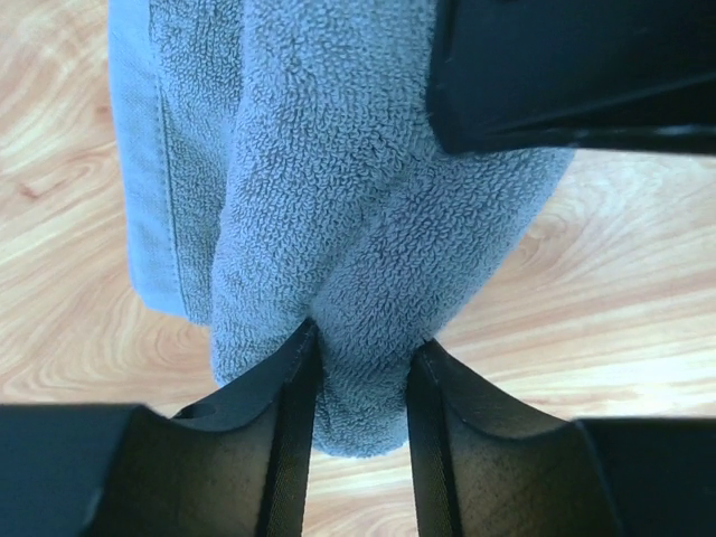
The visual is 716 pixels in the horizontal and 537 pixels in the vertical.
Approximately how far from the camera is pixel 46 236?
204 millimetres

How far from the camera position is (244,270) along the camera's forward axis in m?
0.131

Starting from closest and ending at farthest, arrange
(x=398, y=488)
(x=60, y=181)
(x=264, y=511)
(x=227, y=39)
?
(x=264, y=511) < (x=227, y=39) < (x=60, y=181) < (x=398, y=488)

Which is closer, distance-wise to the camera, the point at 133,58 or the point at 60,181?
the point at 133,58

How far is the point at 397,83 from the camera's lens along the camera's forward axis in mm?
102

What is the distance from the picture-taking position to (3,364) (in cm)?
24.5

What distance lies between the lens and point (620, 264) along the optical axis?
16.1cm

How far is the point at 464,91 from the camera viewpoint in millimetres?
78

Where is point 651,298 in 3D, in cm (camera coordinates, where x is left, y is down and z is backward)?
(-10.9, 1.0, -16.4)

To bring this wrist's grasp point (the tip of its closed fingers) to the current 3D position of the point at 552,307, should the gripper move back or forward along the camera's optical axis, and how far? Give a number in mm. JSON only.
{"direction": "forward", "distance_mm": 23}

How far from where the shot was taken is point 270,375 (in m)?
0.096

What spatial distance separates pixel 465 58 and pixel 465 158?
0.032 metres

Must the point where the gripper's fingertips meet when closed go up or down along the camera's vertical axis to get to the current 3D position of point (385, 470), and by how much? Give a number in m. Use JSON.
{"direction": "down", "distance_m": 0.083}

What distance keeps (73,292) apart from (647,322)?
0.850 ft

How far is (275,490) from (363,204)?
0.229 feet

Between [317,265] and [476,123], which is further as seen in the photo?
[317,265]

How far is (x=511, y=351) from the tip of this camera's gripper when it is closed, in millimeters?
73

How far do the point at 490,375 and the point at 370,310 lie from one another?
94 millimetres

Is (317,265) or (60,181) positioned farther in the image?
(60,181)

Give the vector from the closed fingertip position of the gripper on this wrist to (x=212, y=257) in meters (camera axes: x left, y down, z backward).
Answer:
(0.054, -0.025, -0.009)

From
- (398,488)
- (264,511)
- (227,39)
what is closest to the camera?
(264,511)

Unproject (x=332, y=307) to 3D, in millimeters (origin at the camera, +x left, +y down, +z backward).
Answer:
(9, 10, -126)

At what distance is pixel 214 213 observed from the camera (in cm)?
15.1

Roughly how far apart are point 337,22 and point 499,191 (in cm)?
5.5

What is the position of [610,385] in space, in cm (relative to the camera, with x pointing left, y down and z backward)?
(-10.3, 4.8, -18.2)

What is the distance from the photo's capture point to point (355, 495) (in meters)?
0.237

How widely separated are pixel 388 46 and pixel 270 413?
8.3cm
